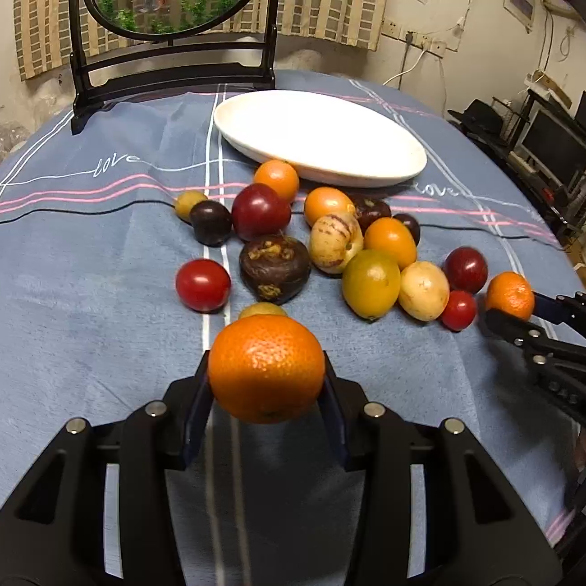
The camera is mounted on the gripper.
True or false: from the camera, it is false that the red tomato at (202, 285) is right of the yellow-green fruit at (371, 283)?
Answer: True
If this photo were rotated a full 360 degrees, would the dark brown fruit at (274, 268) end up to the right or left of the yellow-green fruit at (371, 283)?
Answer: Left
